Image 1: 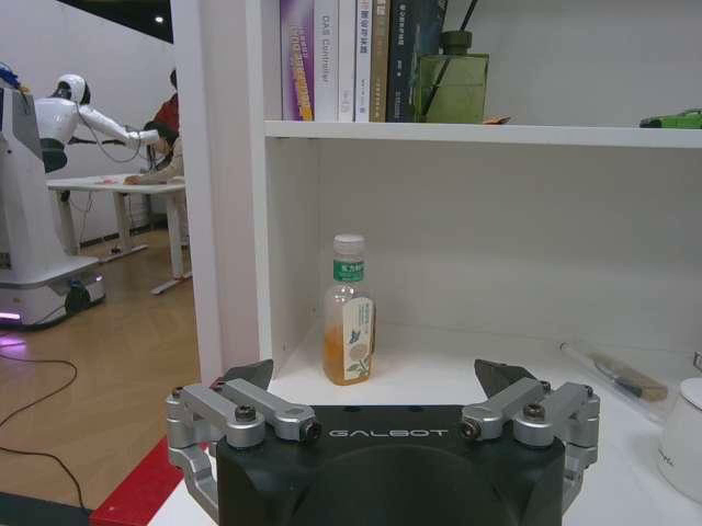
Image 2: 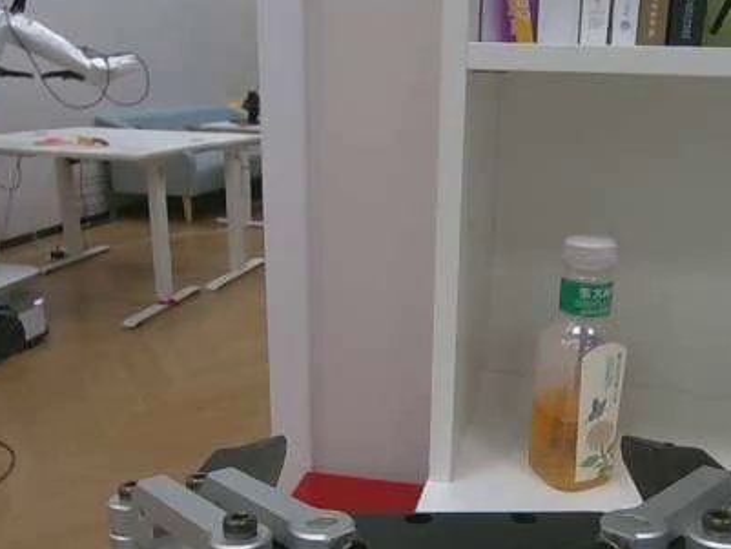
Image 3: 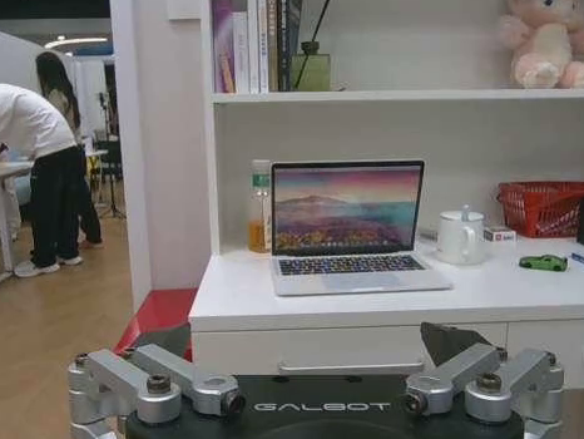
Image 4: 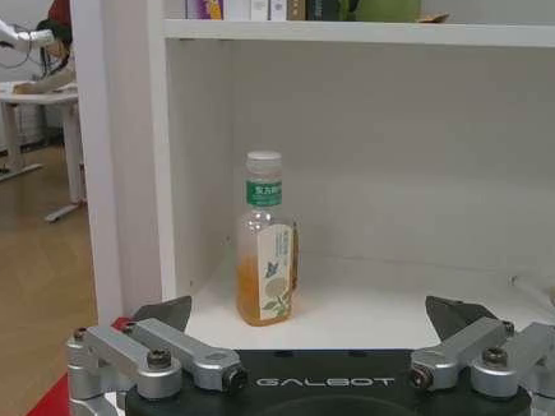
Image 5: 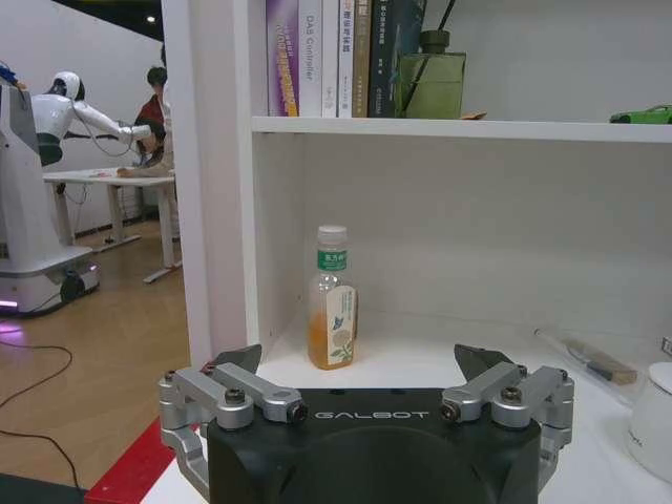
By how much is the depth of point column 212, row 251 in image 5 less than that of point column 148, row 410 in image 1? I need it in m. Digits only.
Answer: 0.916
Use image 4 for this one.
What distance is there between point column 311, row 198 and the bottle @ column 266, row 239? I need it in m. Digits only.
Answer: 0.230
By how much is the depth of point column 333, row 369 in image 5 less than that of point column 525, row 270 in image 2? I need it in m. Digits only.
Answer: 0.167
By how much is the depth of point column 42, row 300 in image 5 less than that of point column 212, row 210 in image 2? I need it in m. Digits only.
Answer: 2.996
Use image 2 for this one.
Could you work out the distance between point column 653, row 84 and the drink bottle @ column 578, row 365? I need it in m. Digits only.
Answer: 0.314
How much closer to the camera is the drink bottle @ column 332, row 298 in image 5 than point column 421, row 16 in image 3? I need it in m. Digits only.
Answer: 0.668
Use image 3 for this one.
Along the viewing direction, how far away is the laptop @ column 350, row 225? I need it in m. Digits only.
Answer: 1.004
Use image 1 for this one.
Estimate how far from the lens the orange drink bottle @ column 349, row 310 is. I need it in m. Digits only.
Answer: 0.562
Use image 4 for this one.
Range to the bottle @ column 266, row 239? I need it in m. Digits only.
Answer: 0.566
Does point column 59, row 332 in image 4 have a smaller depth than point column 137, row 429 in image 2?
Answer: Yes
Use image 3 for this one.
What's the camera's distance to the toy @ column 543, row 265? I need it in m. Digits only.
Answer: 0.957
